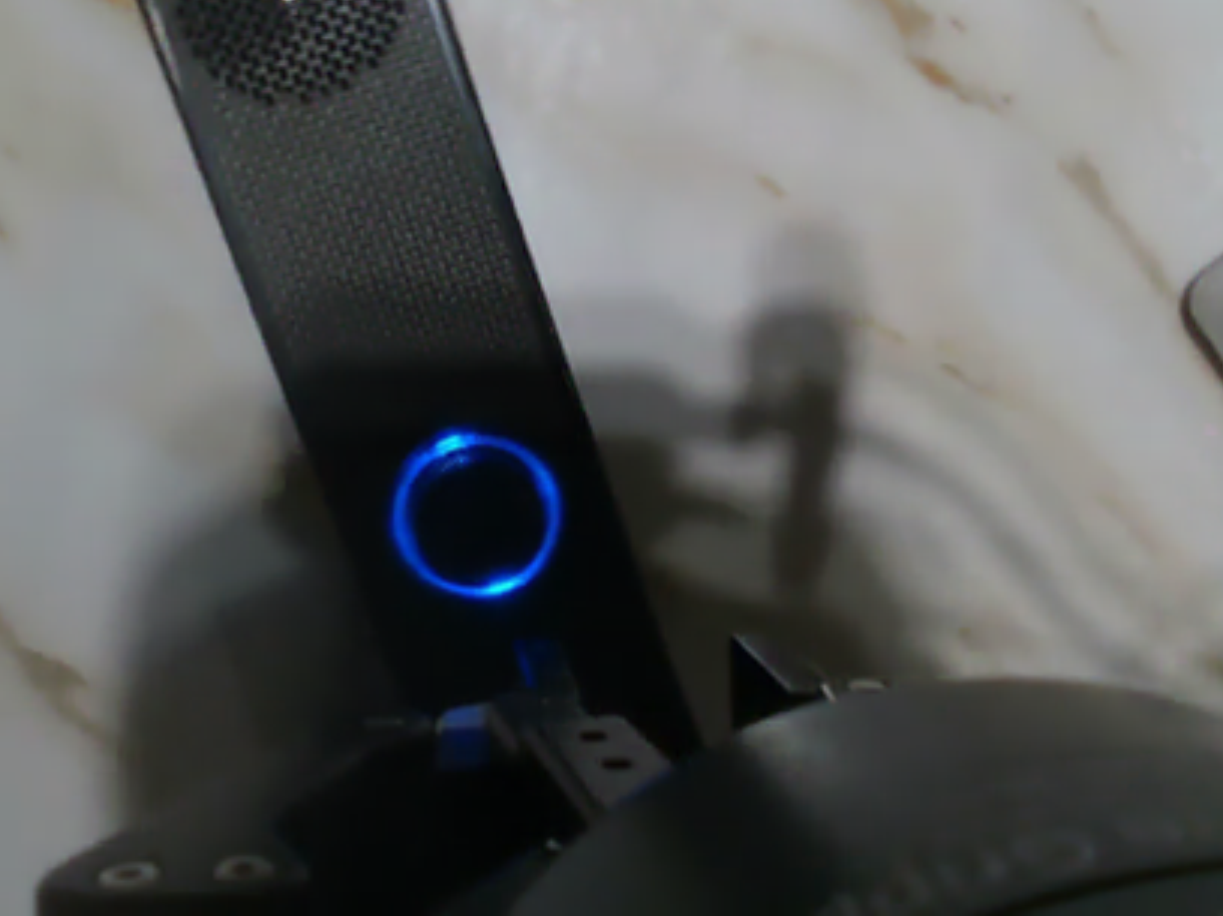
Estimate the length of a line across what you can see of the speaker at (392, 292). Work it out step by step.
Actual size ≈ 5.7 cm
Edge pixels: (265, 336), (524, 247)
Apparent size = sqrt((524 - 265)^2 + (336 - 247)^2) = 274 px
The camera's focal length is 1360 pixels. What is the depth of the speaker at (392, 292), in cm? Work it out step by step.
Distance = focal length * actual size / apparent size = 1360 * 5.7 / 274 = 28.3 cm
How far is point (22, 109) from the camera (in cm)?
32.9
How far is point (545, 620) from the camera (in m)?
0.295
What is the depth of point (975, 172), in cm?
33.8
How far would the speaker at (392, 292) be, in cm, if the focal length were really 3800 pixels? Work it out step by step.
Distance = focal length * actual size / apparent size = 3800 * 5.7 / 274 = 79.1 cm
